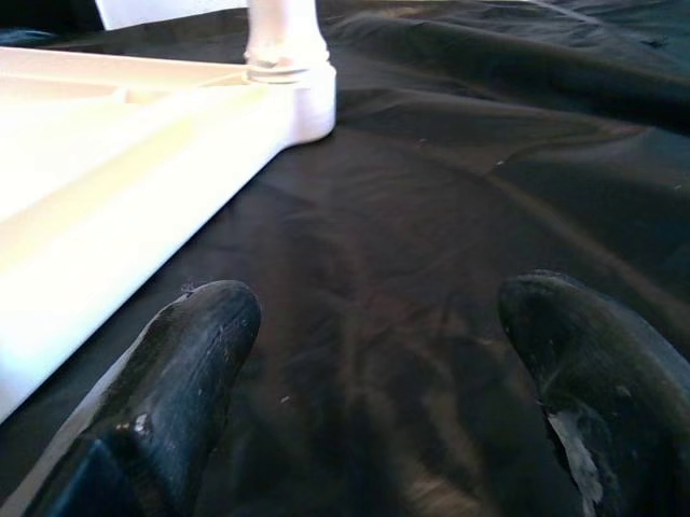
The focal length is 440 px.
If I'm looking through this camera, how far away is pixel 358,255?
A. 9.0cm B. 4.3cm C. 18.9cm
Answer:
C.
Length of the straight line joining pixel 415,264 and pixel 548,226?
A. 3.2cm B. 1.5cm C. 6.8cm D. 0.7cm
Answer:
C.
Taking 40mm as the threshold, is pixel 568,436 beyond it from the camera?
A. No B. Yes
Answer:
B.
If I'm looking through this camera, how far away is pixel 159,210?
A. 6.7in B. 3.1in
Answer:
A.
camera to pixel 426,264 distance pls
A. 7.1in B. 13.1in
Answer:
A.
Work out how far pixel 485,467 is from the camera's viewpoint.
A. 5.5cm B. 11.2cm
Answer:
B.
